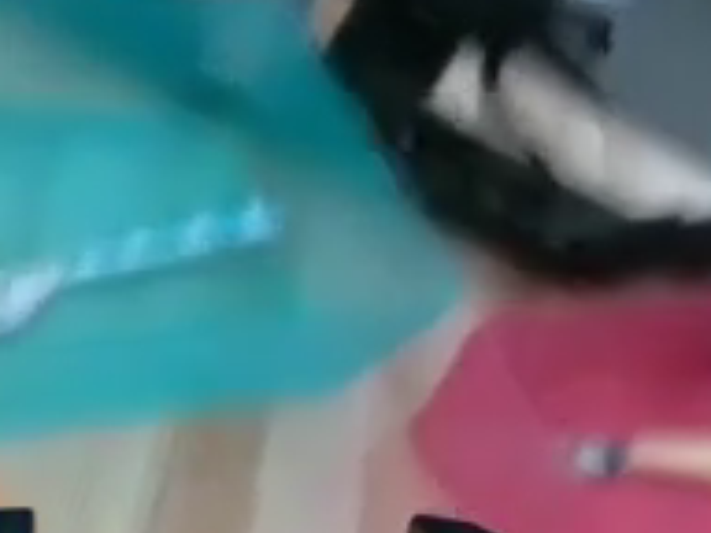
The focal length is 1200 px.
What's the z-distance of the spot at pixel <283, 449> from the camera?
Its depth is about 469 mm.
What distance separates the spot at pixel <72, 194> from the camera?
Approximately 500 mm.
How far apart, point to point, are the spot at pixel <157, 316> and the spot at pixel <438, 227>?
Around 192 mm.
